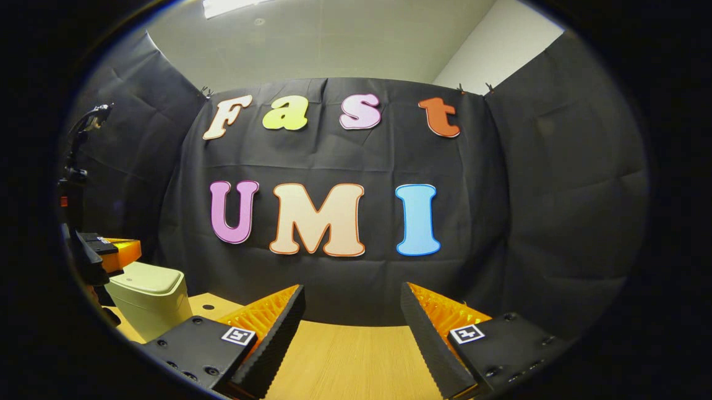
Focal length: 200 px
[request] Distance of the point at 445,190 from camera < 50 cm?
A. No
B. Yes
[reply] A
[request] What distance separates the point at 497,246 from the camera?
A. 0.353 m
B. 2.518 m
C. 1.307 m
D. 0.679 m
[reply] D
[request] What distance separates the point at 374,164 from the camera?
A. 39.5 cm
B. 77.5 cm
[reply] B
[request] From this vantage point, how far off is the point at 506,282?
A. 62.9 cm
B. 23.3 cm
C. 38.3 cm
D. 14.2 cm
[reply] A
